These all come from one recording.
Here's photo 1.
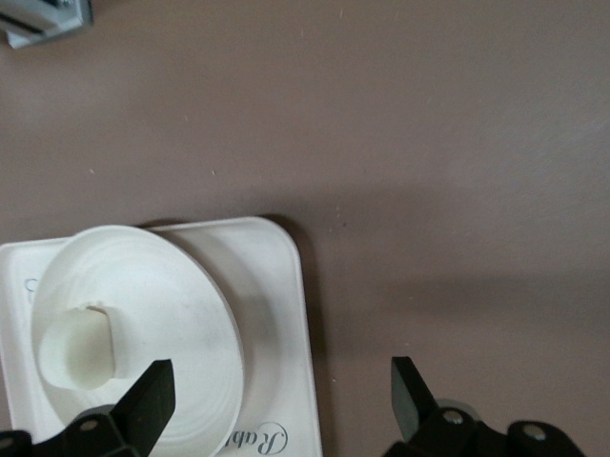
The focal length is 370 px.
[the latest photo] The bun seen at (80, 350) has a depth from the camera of 26.0 cm.
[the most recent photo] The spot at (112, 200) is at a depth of 30.3 cm.
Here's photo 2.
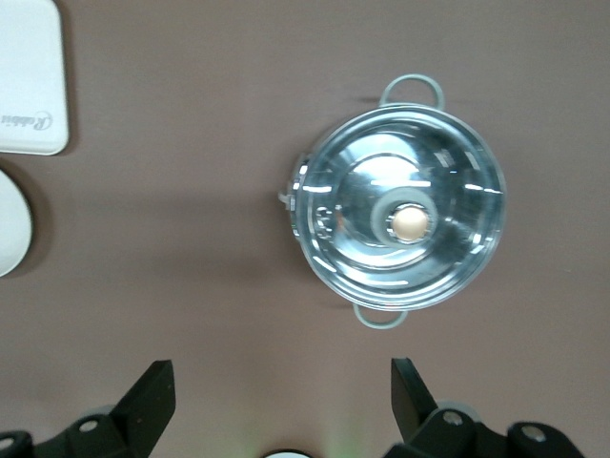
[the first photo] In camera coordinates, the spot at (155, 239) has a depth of 28.2 cm.
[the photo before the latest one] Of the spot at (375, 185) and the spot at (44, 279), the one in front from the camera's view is the spot at (375, 185).
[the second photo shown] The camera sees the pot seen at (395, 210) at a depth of 37.8 cm.
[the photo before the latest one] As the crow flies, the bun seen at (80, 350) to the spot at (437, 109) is 29.1 cm.
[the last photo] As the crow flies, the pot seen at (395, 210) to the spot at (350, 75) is 24.1 cm.
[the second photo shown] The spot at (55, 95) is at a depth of 52.6 cm.
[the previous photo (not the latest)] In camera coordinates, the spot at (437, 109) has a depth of 22.3 cm.
